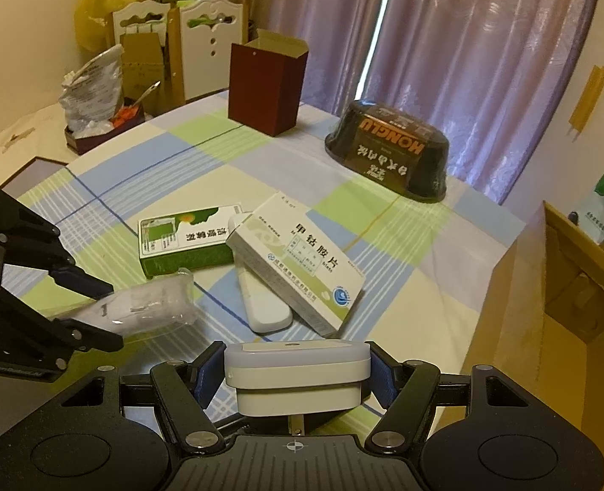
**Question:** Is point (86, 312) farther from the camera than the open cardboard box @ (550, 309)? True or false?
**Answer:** false

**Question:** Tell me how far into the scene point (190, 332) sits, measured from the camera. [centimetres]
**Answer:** About 25.4 cm from the camera.

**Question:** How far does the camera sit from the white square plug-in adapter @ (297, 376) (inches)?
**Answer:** About 4.1 in from the camera.

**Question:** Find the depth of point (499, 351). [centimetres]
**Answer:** About 20.1 cm.

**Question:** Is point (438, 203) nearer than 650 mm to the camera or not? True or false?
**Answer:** true

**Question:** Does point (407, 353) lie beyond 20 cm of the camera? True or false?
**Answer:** true

